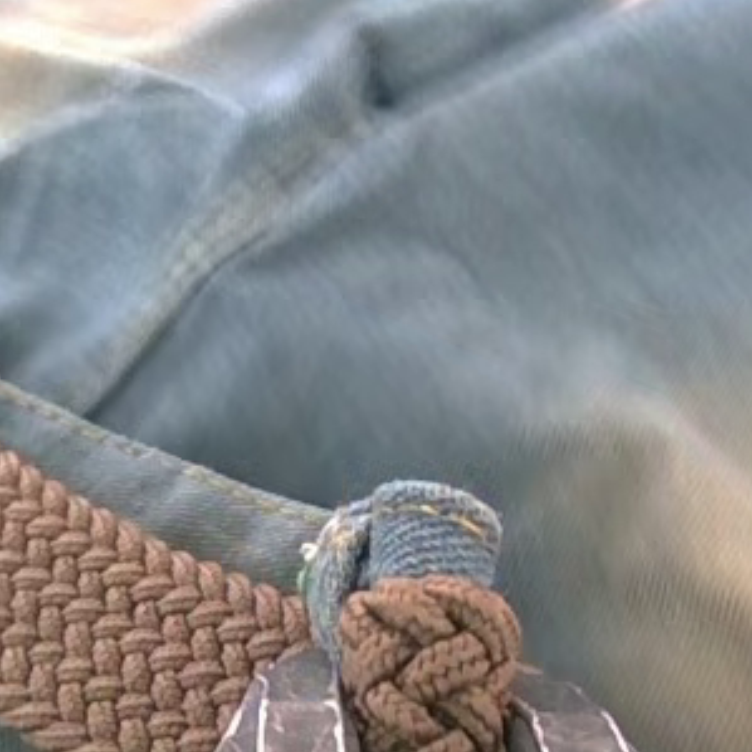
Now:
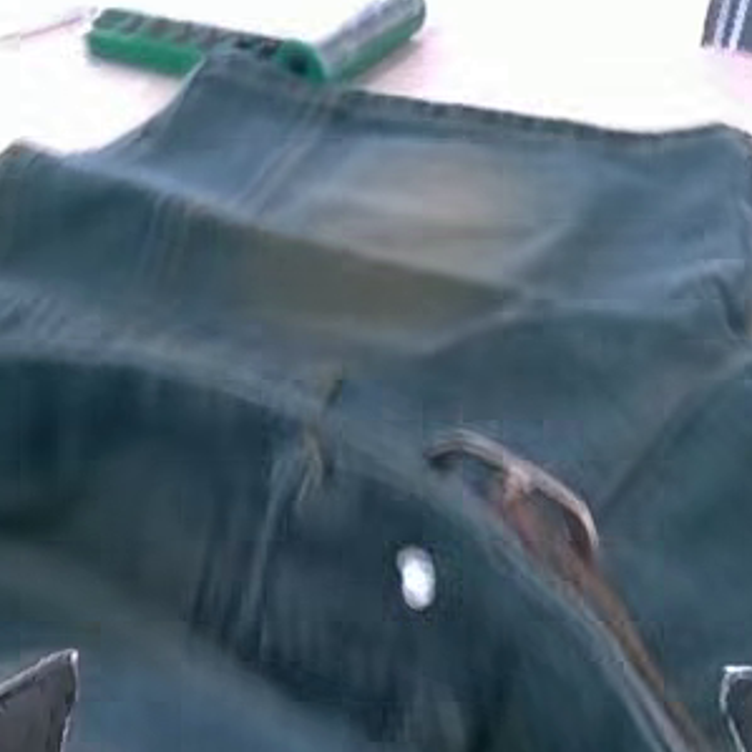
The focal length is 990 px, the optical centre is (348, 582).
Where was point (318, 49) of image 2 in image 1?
out of view
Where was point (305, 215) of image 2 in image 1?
out of view
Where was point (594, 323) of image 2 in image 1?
out of view
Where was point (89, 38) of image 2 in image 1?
out of view
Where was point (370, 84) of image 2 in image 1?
out of view
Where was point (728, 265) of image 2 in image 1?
out of view
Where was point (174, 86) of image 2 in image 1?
out of view
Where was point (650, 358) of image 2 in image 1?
out of view
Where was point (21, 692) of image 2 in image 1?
on the gripper
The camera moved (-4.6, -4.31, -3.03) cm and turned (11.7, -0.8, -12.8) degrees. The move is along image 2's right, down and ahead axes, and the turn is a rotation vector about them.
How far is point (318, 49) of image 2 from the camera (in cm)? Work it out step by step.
Match in image 1: out of view, so can't triangulate
Depth by eye ~ 46.1 cm
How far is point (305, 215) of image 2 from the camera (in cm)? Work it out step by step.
Match in image 1: out of view, so can't triangulate
Depth by eye ~ 38.1 cm
